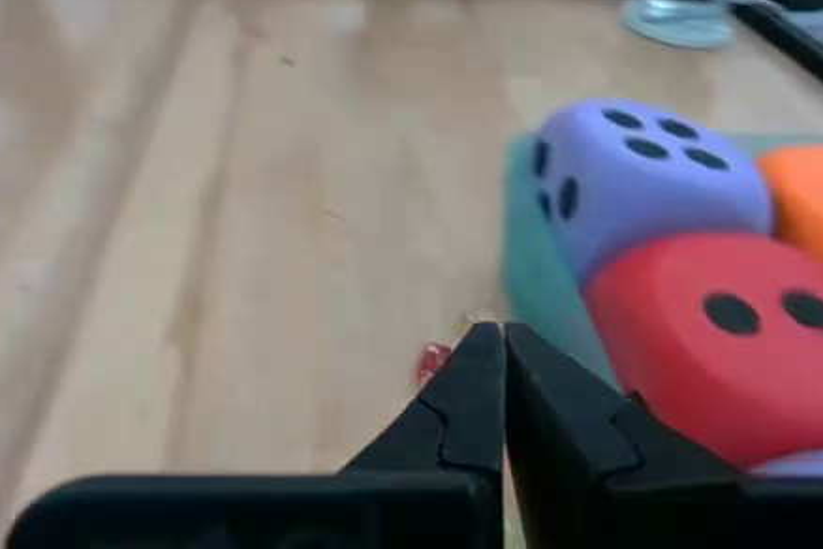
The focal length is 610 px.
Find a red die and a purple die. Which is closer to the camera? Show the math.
Red die: at (763, 356), depth ~ 16.0 cm
Purple die: at (647, 177), depth ~ 21.3 cm
Compare the depths: 16.0 < 21.3
Closer: red die
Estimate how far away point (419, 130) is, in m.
0.394
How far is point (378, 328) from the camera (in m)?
0.264
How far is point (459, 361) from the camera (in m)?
0.086
